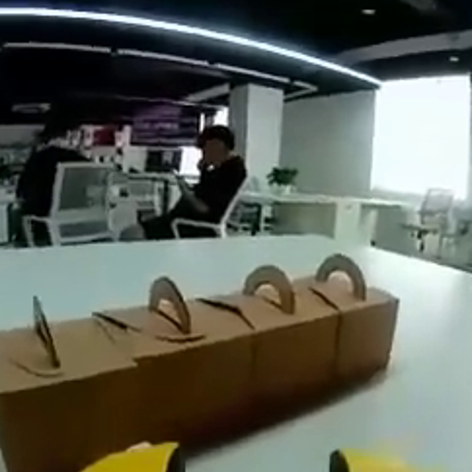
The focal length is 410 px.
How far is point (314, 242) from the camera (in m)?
1.266
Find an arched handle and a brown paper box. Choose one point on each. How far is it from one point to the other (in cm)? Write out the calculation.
Arched handle: pixel (266, 277), depth: about 37.9 cm
Brown paper box: pixel (365, 309), depth: about 39.2 cm
Offset across the image: about 10.3 cm
Depth offset = 39.2 - 37.9 = 1.3 cm
Straight-line distance = sqrt(offset across the image^2 + depth offset^2) = sqrt(10.3^2 + 1.3^2) = 10.4 cm
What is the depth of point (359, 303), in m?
0.395
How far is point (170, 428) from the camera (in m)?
0.277
